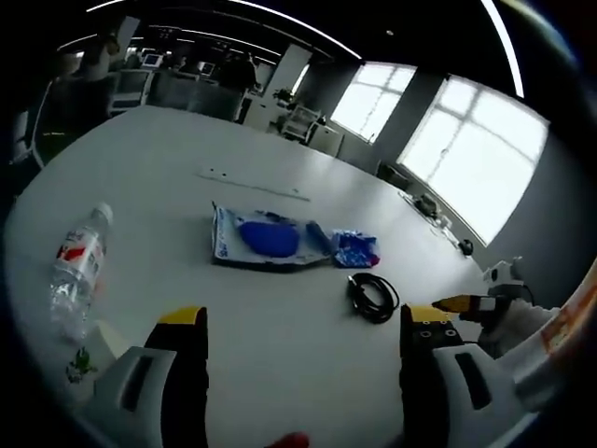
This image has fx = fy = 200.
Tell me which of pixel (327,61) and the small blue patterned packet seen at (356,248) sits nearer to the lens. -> the small blue patterned packet seen at (356,248)
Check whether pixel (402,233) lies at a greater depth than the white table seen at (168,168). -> yes
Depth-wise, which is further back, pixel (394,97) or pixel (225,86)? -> pixel (394,97)
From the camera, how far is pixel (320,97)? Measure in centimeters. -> 458.4 cm
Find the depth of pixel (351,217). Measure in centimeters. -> 57.0 cm
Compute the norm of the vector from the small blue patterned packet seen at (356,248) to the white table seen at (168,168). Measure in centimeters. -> 45.0 cm
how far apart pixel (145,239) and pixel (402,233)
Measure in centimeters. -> 77.0 cm
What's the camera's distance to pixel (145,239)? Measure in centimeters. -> 20.4 cm
